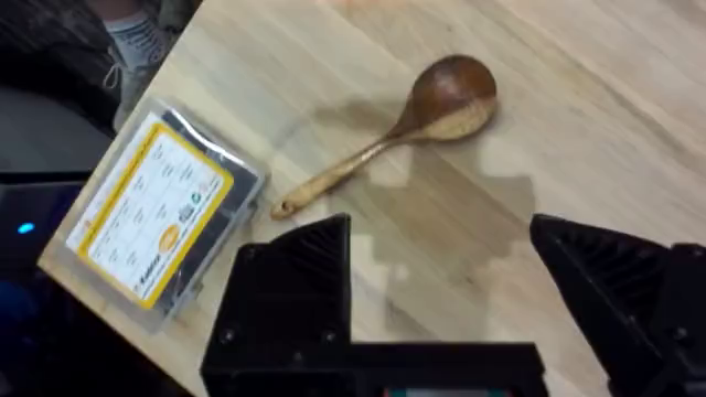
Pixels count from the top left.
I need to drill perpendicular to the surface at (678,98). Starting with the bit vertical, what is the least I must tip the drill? around 0 deg
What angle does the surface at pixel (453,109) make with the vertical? around 85 deg
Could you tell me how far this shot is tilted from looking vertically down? around 8 deg
